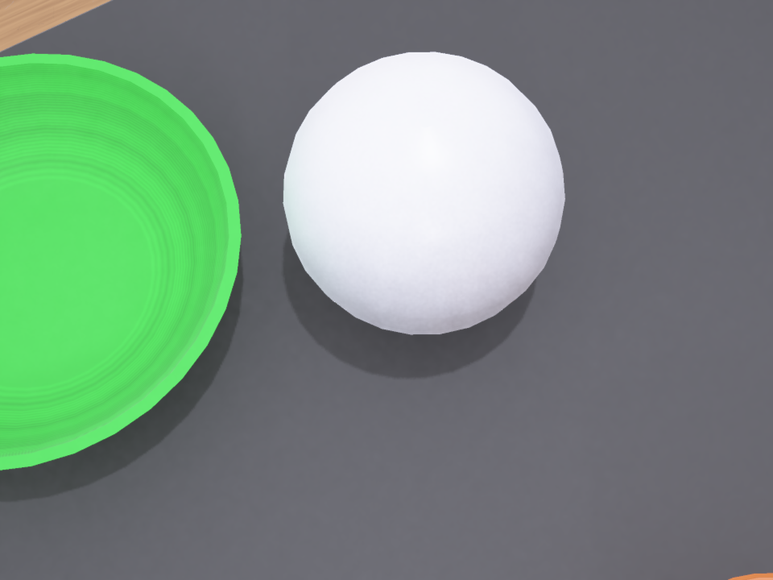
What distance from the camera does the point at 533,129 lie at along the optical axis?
0.247 metres

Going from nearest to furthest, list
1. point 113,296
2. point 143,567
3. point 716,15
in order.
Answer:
point 143,567 → point 113,296 → point 716,15

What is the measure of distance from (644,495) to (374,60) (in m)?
0.146

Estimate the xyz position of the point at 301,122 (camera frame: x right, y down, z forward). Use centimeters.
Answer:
(-2.4, -4.8, 31.5)

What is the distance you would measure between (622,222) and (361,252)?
3.67 inches

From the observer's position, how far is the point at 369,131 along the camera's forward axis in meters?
0.237

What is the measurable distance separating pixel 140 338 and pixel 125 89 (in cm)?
6.7

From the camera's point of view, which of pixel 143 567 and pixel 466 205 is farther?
pixel 143 567

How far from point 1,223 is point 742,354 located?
0.201 meters

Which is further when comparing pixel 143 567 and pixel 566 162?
pixel 566 162

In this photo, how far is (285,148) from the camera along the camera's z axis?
1.023 ft

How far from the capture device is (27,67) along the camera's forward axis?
29.5 centimetres

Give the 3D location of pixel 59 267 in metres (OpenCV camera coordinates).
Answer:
(-0.087, -0.006, 0.294)

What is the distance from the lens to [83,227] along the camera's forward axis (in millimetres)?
299

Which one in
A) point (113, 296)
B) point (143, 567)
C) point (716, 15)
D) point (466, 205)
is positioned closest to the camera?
point (466, 205)

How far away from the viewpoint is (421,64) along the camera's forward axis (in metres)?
0.247

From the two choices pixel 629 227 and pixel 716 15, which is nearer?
pixel 629 227

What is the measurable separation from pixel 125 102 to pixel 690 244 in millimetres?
158

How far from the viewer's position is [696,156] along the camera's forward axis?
30.8 centimetres

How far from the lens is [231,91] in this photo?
32.0 cm

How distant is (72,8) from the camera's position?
142.5cm

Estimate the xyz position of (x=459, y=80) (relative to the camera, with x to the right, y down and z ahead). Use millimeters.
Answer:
(16, -47, 243)

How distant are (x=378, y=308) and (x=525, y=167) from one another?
4.6cm
